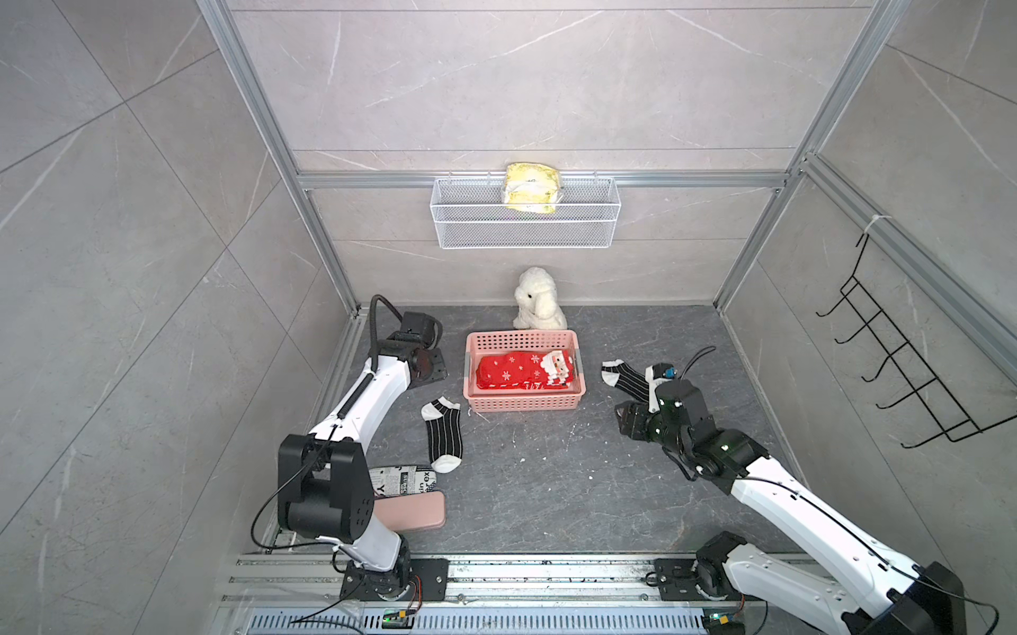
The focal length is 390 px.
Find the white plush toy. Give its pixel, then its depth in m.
(535, 295), 0.993 m
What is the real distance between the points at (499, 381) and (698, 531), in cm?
55.3
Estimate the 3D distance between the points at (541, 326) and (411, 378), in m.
0.505
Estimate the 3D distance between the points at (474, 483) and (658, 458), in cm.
43.7
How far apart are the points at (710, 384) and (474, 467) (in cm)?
66.7
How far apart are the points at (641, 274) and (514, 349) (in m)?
0.458
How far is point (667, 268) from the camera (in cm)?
117.2
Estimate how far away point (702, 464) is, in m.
0.553
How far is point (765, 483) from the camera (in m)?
0.496
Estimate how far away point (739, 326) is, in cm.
121.4
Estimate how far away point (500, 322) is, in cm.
118.7
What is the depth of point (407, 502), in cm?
83.3
